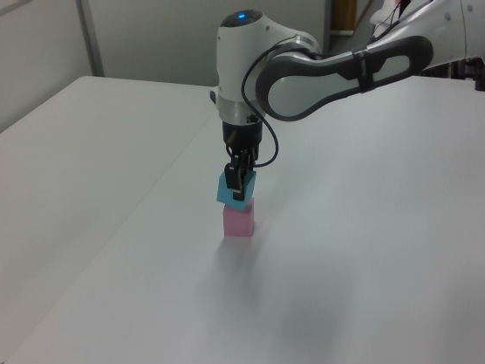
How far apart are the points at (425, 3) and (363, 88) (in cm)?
15.0
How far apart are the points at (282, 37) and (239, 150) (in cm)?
22.0
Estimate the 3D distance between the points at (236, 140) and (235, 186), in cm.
9.4
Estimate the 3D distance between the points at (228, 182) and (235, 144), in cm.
7.7
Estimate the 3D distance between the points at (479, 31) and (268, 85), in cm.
30.9
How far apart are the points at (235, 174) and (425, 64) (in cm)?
37.2
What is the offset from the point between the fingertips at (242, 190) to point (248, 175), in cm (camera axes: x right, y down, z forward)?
1.1, -3.1, 0.7
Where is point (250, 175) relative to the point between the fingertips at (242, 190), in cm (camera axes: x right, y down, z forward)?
1.6, -3.2, 0.3
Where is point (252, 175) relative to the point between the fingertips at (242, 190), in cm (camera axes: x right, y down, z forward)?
2.0, -3.1, 0.3
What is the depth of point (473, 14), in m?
0.76
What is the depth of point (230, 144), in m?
0.99
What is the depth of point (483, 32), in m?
0.76
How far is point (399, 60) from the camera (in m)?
0.77
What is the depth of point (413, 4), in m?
0.80
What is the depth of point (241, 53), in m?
0.86
